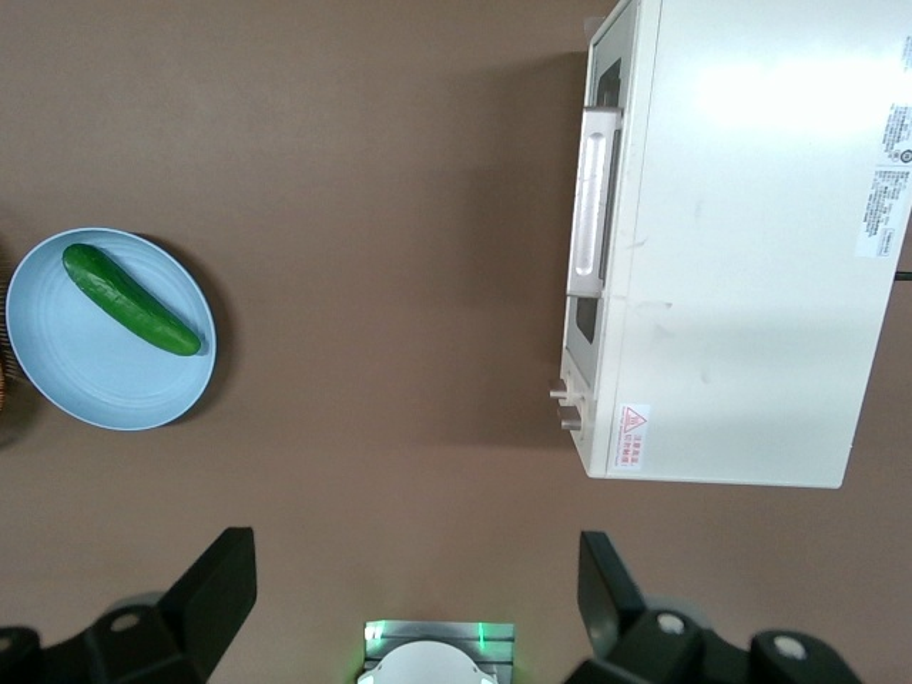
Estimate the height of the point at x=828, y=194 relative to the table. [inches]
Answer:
around 8.2 inches
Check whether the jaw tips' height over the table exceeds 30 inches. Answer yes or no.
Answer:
no
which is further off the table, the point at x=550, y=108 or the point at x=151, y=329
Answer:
the point at x=151, y=329
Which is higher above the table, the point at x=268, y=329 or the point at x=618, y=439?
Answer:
the point at x=618, y=439
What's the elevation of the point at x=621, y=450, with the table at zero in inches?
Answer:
around 8.1 inches
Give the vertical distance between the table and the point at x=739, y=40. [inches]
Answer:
around 8.2 inches
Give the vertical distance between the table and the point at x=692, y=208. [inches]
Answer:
around 8.2 inches
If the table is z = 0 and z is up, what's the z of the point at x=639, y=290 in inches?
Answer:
around 8.1 inches
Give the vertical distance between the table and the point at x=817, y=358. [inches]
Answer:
around 8.2 inches
